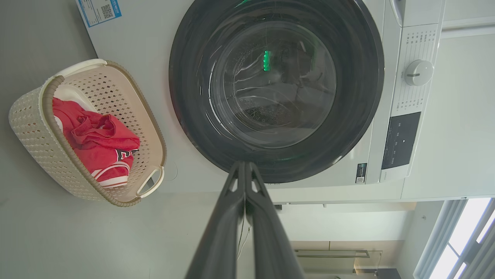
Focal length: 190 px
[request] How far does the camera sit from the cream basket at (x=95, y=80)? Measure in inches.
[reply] 15.6 in.
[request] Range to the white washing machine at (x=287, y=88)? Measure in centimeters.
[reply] 47.0 cm.
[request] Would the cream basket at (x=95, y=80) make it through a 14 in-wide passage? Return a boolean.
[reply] True
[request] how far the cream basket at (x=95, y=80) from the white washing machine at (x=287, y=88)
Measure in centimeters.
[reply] 43.9 cm.
